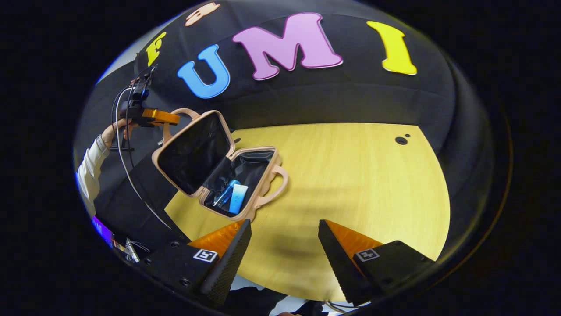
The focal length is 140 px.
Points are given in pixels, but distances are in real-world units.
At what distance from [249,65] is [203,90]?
34.7cm

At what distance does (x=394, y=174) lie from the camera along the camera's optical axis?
0.328 meters

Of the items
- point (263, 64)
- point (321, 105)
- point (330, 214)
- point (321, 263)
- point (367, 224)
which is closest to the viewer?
point (321, 263)

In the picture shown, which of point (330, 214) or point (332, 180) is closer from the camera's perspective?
point (330, 214)

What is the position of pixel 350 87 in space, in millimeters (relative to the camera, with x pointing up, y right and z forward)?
(320, 263, 425)

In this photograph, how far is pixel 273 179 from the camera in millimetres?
500

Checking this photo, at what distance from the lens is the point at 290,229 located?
330mm

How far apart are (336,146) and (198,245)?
1.737 feet

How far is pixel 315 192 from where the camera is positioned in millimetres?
396

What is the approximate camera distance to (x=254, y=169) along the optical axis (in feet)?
1.901

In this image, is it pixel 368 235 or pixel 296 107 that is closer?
pixel 368 235

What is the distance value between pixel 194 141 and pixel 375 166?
0.598 m

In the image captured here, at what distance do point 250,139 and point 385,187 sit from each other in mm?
714

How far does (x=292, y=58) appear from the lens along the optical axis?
39.1 cm

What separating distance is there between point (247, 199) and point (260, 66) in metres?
0.591

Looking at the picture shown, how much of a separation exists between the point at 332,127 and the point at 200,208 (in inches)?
28.49

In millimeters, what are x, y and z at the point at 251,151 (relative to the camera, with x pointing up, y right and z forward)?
(48, -131, 595)

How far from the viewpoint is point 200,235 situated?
39.0cm

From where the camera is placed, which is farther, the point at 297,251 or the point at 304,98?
the point at 304,98

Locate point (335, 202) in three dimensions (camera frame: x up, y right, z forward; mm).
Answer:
(-127, 145, 345)

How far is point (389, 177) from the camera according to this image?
0.331 meters

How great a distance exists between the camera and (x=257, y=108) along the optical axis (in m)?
0.665

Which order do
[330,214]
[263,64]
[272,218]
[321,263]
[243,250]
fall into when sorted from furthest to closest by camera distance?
[263,64]
[272,218]
[330,214]
[321,263]
[243,250]
